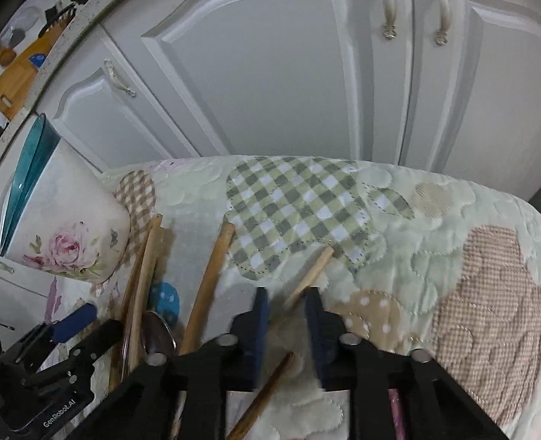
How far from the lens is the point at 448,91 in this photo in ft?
0.772

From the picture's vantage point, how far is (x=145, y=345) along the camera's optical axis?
0.410 feet

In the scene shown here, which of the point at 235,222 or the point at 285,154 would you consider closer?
the point at 235,222

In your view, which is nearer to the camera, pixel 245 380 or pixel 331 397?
pixel 245 380

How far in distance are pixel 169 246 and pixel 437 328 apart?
0.189 meters

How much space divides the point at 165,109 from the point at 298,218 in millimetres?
410

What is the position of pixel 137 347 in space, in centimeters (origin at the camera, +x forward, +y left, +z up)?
(12.5, 9.5, -8.7)

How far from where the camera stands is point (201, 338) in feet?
0.421

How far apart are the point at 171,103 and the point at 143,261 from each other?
36.0 cm

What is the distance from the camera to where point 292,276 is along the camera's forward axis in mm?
130

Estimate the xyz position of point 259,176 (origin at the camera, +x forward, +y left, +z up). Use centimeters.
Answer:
(17.0, 0.8, 3.2)

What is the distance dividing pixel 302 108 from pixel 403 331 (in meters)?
0.358

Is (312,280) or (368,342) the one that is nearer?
(368,342)

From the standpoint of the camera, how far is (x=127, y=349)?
0.429 feet

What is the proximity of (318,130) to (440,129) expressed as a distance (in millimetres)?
227

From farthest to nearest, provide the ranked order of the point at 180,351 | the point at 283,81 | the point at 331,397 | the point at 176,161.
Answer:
1. the point at 283,81
2. the point at 176,161
3. the point at 180,351
4. the point at 331,397

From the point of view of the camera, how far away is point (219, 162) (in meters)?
0.193

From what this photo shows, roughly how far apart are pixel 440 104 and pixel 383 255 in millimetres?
324

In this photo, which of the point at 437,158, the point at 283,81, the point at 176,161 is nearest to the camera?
the point at 176,161

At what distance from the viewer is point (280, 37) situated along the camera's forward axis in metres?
0.244

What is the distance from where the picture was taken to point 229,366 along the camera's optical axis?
69 mm

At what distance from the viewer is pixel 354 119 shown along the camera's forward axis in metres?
0.353

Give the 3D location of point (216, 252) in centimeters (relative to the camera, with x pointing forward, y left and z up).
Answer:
(14.7, 3.5, -2.1)
